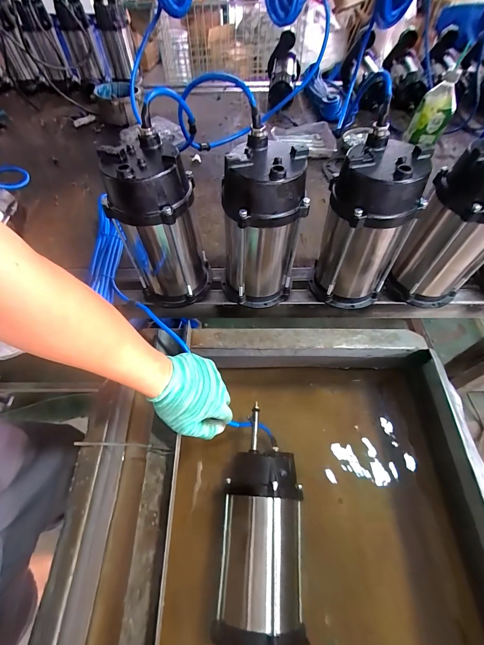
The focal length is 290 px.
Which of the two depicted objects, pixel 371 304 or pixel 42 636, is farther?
pixel 371 304

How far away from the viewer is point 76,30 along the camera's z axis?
892 mm

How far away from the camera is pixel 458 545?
428mm

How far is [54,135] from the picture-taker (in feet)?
3.005

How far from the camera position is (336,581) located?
1.572 feet

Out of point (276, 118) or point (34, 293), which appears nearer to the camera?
point (34, 293)

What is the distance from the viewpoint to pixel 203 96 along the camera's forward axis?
104.3 cm

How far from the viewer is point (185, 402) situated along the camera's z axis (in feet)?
1.271

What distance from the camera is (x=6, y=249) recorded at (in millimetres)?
203

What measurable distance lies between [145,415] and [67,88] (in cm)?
123.8

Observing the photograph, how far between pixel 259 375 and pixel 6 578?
1.639 ft

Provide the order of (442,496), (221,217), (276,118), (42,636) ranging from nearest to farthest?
(42,636) → (442,496) → (221,217) → (276,118)

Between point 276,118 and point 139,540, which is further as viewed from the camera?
point 276,118

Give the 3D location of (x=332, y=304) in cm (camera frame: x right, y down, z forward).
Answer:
(17.4, -3.5, 55.3)

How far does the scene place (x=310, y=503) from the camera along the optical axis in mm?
540

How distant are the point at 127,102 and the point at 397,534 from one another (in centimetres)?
125.9

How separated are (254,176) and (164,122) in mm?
735

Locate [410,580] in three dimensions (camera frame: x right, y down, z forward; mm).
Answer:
(257, 394, 438)

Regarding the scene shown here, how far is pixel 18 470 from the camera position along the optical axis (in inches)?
17.97

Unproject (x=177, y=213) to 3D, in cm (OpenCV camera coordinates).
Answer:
(-9.3, -15.7, 41.4)

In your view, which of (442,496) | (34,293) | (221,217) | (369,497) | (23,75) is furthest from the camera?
(23,75)

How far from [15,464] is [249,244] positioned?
0.509 m

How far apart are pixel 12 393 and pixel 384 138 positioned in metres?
1.461
